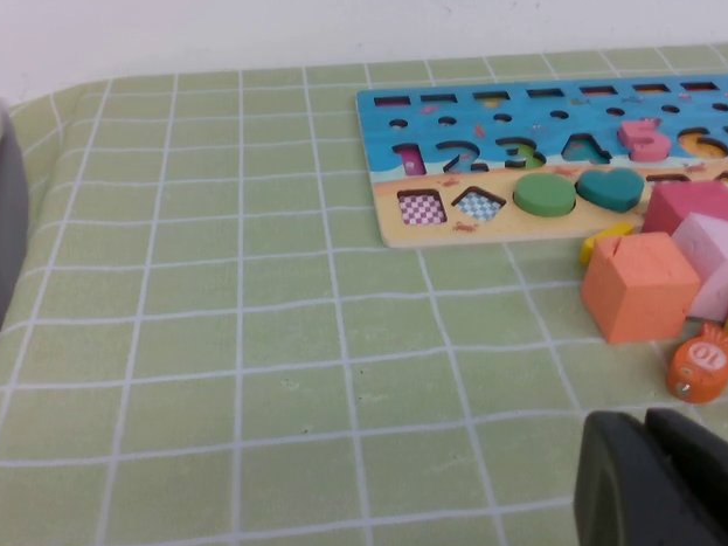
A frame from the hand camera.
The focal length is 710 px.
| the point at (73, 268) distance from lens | 0.360 m. |
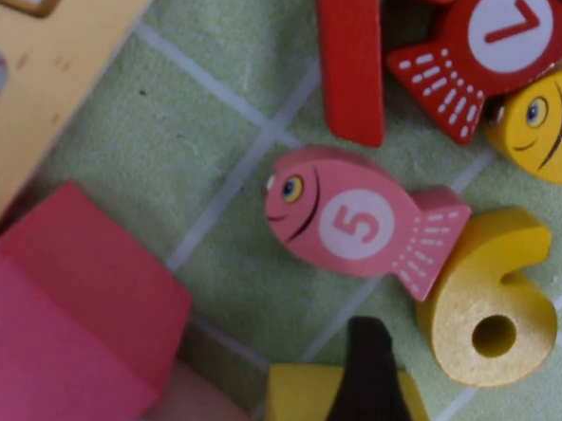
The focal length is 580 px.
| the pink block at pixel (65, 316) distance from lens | 0.094 m. |
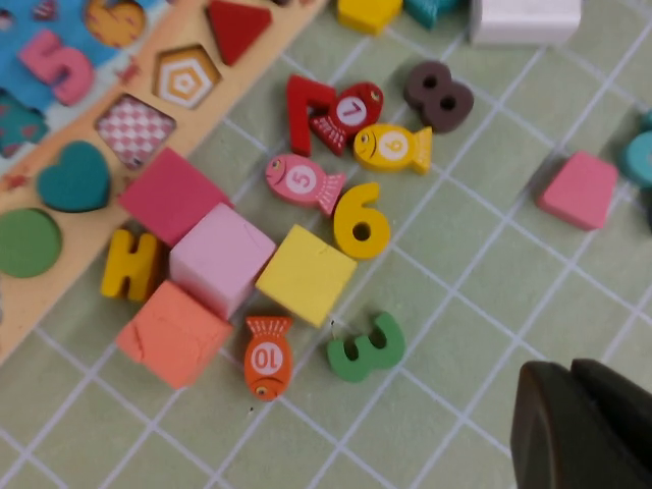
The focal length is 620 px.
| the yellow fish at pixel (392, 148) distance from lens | 0.319 m. |
